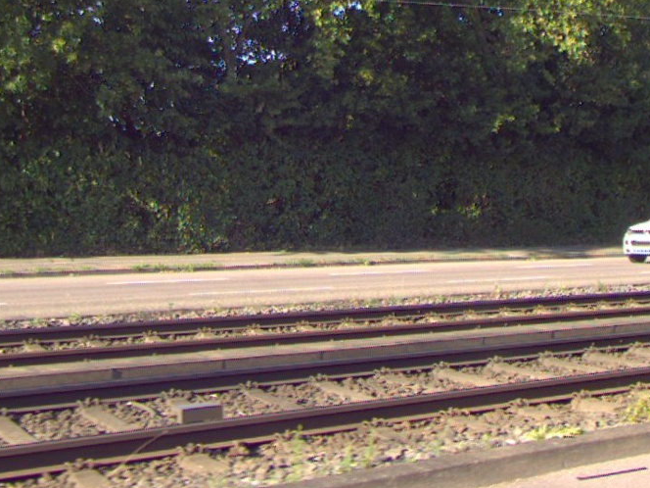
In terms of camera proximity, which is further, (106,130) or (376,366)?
(106,130)

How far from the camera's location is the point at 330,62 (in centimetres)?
3227

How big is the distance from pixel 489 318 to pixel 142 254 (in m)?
14.9

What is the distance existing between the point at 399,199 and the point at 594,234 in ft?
33.6

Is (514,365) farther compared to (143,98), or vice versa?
(143,98)

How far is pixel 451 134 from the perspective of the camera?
34.0 meters

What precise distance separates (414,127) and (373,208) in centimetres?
304

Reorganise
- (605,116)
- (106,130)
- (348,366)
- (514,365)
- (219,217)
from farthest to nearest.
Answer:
(605,116), (219,217), (106,130), (514,365), (348,366)

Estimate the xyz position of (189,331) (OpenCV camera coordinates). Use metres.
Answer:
(-1.49, 0.91, 10.47)

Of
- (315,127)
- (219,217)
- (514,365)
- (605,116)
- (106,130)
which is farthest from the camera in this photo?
(605,116)

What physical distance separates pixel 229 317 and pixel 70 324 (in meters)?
1.95

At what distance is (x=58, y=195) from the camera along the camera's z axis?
2569cm

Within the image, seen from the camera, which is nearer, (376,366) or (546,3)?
(376,366)

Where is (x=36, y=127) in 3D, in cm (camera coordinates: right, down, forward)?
(-810, -311, 2633)

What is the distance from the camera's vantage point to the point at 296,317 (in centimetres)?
1144

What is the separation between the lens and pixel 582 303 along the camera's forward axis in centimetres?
1223

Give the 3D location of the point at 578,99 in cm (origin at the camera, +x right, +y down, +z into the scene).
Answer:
(953, -532, 3735)

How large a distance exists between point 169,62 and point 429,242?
10.5 m

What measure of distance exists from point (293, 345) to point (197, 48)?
78.6ft

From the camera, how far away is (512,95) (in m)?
35.7

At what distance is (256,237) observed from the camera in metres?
29.4

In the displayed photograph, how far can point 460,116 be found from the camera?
35491 mm

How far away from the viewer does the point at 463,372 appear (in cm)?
832
